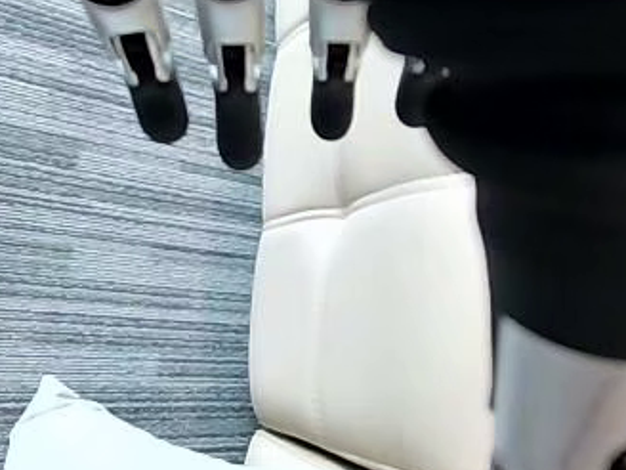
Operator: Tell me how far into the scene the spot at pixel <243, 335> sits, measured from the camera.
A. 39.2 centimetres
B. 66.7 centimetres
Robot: B
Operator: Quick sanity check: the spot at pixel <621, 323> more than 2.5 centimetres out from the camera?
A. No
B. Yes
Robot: B
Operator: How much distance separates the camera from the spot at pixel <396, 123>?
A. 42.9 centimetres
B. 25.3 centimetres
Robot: A
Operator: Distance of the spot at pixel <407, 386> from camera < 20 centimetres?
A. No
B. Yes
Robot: A
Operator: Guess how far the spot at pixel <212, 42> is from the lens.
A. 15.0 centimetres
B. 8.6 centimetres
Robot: A
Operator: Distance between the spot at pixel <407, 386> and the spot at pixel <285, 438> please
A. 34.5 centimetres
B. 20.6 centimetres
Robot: B
